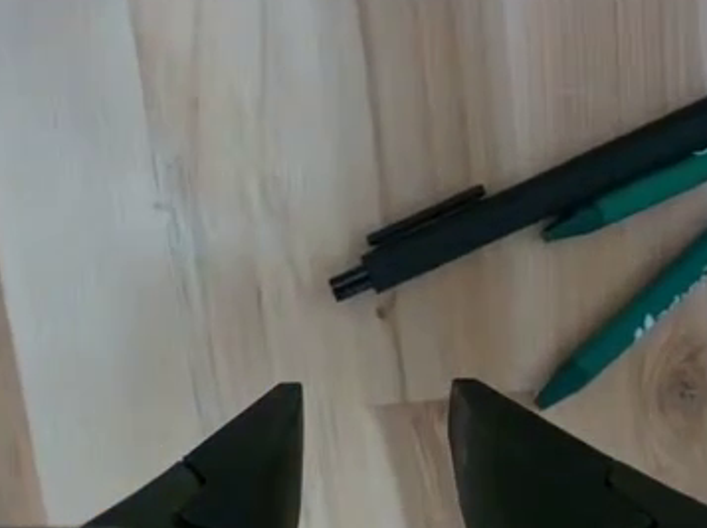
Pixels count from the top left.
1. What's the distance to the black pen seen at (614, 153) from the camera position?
145 mm
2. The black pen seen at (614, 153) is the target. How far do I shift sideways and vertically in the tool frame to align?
56 mm right; 38 mm up
